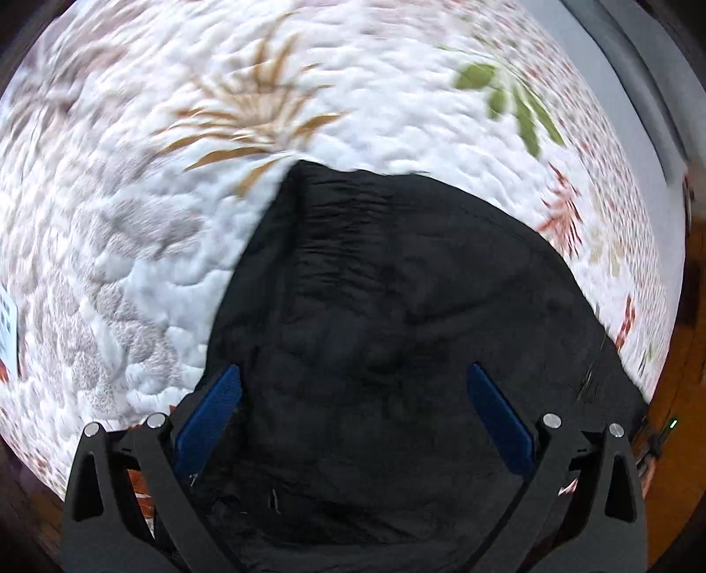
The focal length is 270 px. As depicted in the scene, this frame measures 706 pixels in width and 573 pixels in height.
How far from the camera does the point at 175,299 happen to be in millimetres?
109

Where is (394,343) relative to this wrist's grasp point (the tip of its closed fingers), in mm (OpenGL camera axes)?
(21, 7, -8)

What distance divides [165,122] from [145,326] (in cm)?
10.4

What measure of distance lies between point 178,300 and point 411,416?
0.135m

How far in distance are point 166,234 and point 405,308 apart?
12.6 centimetres

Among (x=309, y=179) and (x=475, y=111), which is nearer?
(x=309, y=179)

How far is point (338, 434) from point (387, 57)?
0.727ft

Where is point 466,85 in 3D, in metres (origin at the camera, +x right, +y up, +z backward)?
(0.079, 0.145, -0.140)

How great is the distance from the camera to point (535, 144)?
6.53 inches

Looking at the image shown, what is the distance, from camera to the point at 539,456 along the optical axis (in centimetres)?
5.3

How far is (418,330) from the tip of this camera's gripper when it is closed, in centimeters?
3.9

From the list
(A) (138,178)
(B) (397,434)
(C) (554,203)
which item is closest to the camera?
(A) (138,178)

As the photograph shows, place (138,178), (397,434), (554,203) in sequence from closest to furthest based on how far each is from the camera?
(138,178) < (397,434) < (554,203)

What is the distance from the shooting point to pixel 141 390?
105mm

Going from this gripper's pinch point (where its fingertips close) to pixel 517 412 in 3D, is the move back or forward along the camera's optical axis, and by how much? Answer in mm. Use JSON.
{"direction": "back", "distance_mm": 59}

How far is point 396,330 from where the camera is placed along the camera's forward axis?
0.140 metres

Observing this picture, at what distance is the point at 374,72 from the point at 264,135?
78 millimetres

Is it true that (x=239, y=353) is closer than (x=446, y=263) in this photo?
Yes

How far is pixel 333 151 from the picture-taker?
0.124m

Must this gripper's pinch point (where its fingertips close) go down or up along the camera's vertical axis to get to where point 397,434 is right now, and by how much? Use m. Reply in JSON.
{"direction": "down", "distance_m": 0.045}

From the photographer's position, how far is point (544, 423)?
6.2 centimetres

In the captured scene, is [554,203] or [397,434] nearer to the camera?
[397,434]

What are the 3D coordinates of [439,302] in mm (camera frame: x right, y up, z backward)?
(47, -7, -146)

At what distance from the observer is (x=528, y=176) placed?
0.167 m

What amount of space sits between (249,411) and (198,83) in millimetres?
176

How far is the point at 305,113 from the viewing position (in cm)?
11.6

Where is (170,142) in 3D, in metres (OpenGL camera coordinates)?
(-0.091, 0.073, -0.096)
